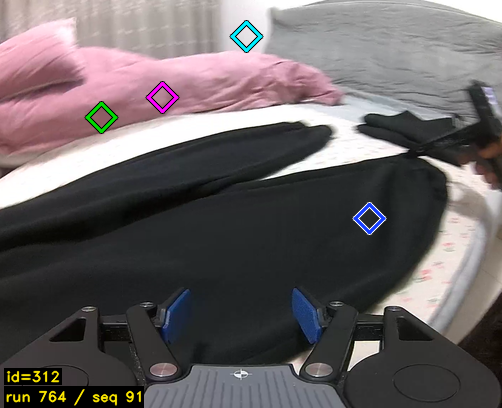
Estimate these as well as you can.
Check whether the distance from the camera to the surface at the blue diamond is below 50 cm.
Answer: Yep
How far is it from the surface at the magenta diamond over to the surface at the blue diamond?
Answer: 67.0 cm
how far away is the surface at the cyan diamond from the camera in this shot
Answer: 212.8 cm
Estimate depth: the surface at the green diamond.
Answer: 60.6 cm
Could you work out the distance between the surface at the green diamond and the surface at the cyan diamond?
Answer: 206.3 cm
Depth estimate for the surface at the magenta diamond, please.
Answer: 71.1 cm
